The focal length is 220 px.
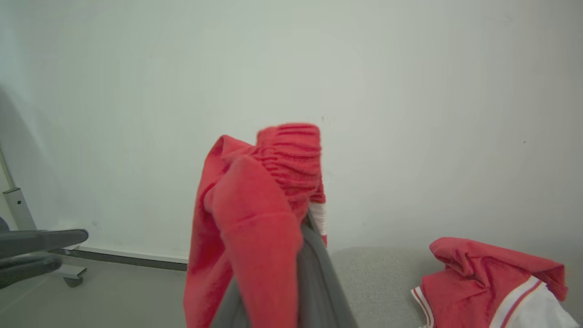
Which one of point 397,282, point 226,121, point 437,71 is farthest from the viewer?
point 226,121

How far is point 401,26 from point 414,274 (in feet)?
1.87

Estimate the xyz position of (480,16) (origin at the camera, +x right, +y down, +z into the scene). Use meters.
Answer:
(0.453, -0.393, 0.490)

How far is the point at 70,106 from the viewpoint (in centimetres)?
74.6

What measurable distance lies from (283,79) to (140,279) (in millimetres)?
916

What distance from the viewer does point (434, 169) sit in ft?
2.02

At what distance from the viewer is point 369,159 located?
0.64 m

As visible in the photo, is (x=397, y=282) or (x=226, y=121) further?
(x=226, y=121)

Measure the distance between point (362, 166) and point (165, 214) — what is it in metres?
0.73

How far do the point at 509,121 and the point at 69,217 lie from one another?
1.61 metres

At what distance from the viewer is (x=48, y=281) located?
0.81 metres

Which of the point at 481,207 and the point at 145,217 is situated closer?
the point at 481,207

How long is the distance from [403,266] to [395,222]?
29.6 cm

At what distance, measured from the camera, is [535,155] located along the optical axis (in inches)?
21.89

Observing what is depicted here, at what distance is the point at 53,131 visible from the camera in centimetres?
79.5

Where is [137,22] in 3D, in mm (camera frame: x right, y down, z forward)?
(-446, -466, 618)

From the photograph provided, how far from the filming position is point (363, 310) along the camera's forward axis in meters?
0.34

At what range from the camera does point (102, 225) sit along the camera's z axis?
2.950ft

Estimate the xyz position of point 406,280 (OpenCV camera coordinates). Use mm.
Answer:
(206, 175, 382)

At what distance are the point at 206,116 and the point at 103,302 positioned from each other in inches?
29.45

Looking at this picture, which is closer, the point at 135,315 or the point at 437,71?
the point at 437,71

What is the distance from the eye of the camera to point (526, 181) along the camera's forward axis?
581 millimetres

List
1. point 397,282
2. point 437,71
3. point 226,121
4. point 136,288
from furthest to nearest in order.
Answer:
point 136,288 > point 226,121 > point 437,71 > point 397,282
